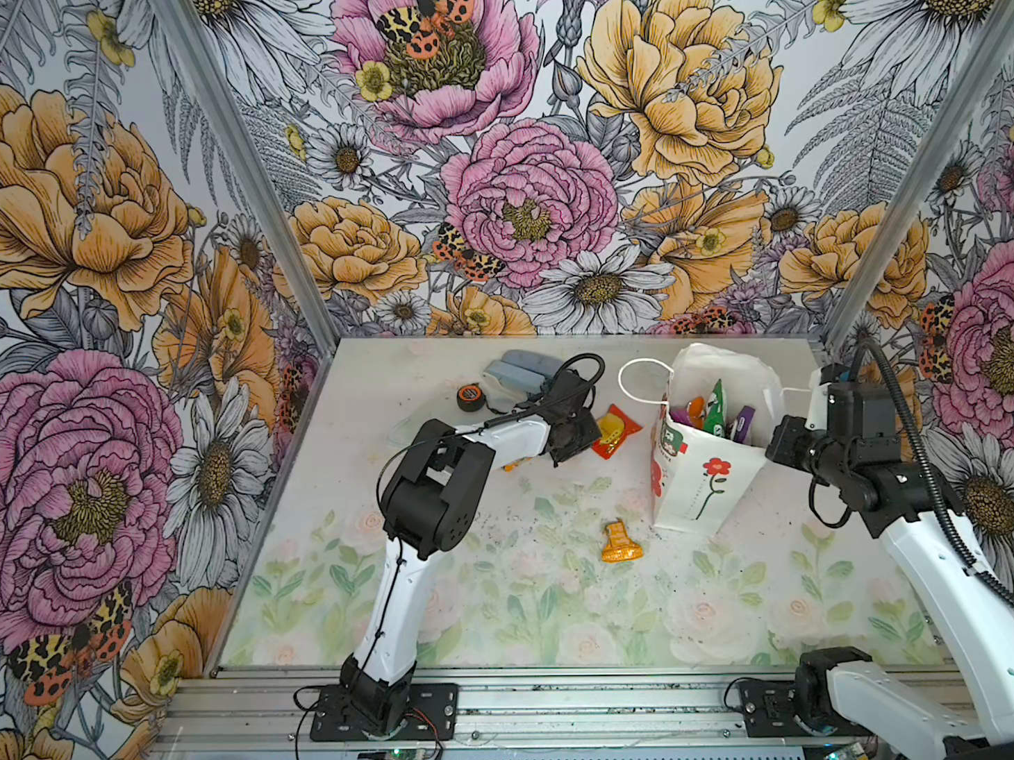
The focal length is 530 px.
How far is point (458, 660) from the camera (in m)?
0.798
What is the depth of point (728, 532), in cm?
93.4
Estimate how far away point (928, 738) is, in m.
0.492
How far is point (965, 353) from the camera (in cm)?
88.4
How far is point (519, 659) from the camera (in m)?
0.803
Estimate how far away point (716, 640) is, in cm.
82.6
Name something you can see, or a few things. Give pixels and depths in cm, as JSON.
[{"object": "small orange snack packet", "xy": [618, 547], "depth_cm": 90.0}, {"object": "aluminium rail frame", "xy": [680, 711], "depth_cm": 77.3}]
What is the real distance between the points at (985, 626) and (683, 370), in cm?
54.3
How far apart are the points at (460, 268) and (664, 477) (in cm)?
60.8
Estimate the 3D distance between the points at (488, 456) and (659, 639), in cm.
45.0
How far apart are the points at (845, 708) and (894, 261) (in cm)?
83.6
